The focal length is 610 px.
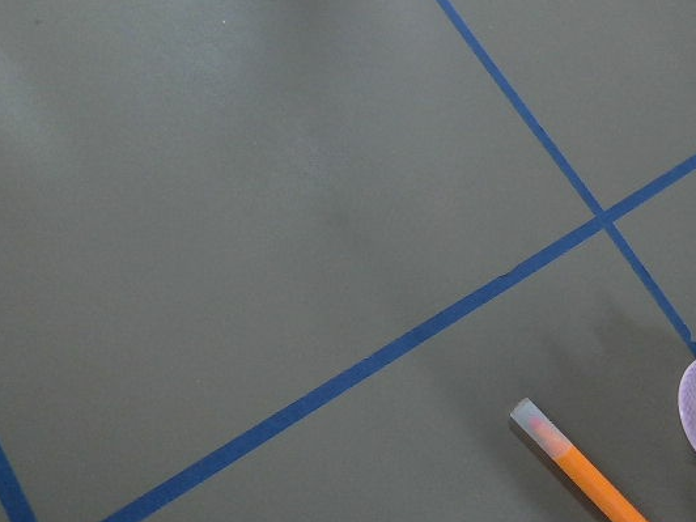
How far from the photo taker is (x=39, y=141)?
13.74 inches

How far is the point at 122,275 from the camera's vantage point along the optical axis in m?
0.336

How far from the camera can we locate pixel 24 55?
1.196 ft

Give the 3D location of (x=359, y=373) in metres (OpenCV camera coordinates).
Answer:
(0.006, 0.066, 0.353)

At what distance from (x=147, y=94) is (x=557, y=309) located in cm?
29.9

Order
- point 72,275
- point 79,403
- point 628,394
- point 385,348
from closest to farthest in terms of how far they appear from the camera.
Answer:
point 79,403 < point 72,275 < point 385,348 < point 628,394

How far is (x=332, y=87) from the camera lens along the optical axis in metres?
0.418

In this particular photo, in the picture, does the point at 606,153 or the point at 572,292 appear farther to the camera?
the point at 606,153

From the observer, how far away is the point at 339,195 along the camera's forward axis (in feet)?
1.280

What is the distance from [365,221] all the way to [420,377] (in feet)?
0.340

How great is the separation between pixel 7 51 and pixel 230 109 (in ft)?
0.440

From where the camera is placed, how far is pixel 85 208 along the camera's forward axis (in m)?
0.343

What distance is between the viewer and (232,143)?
382 millimetres

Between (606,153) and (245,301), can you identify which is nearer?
(245,301)

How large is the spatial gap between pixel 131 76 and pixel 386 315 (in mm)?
217

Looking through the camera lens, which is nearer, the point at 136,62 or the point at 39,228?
the point at 39,228

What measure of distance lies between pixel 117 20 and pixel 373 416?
0.296 meters

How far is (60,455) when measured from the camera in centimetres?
29.8

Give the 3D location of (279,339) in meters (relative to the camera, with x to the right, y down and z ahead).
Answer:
(-0.039, 0.045, 0.348)

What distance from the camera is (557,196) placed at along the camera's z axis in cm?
43.8

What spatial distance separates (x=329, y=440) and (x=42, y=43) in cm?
29.3

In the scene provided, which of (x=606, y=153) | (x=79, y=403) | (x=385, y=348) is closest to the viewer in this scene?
(x=79, y=403)

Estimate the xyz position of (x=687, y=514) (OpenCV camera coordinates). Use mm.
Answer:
(214, 160, 379)
